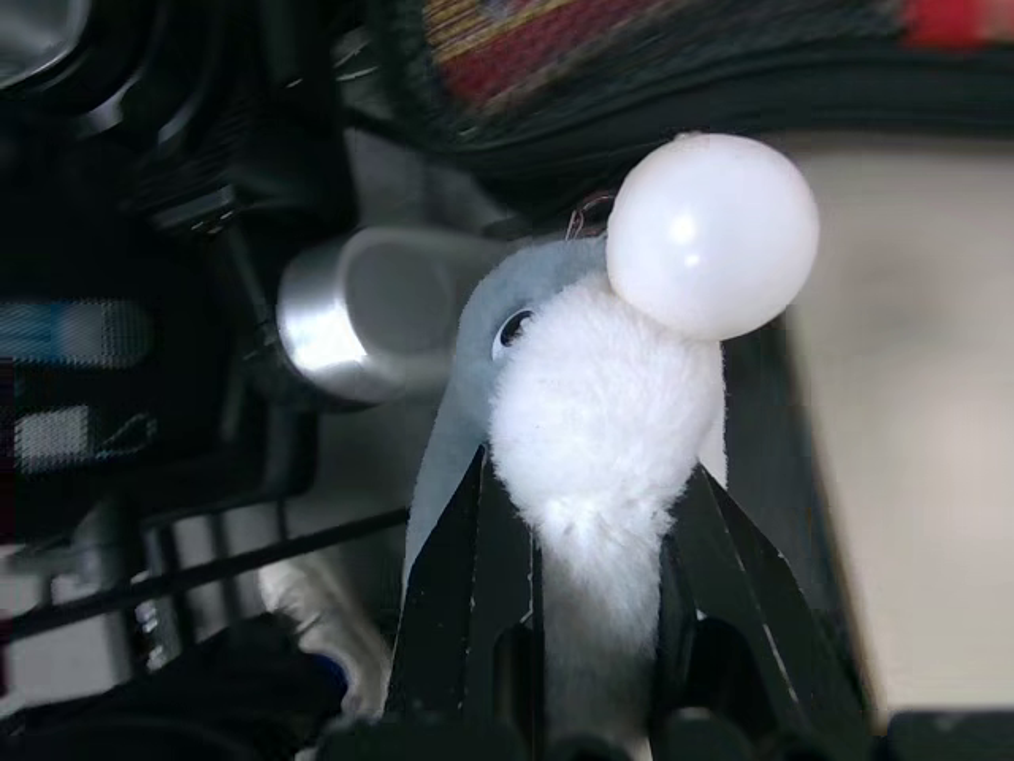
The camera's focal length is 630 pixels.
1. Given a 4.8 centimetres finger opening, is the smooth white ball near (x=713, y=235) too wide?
no
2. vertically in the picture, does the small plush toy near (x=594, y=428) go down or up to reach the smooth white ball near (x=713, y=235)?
up
